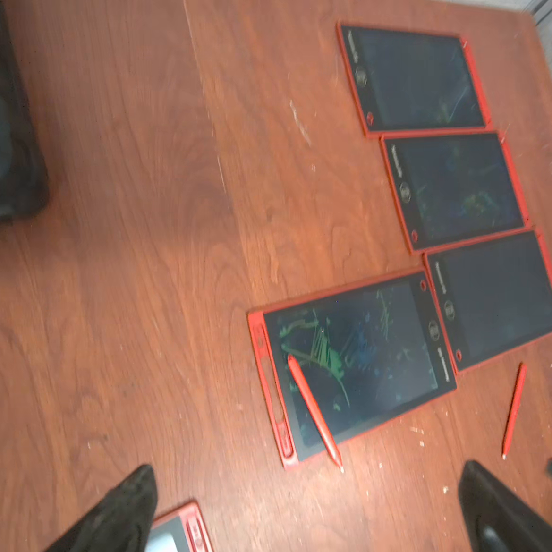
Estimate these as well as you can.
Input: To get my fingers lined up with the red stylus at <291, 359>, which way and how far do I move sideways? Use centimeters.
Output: left 2.0 cm
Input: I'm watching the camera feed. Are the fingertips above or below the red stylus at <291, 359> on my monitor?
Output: below
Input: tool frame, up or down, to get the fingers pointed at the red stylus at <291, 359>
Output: down
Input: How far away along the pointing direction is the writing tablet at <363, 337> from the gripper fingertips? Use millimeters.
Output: 222 mm
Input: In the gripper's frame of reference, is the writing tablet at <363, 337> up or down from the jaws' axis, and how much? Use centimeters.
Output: down 10.9 cm
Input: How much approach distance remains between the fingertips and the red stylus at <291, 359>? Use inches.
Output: 7.4 in
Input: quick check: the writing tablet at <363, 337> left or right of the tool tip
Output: right
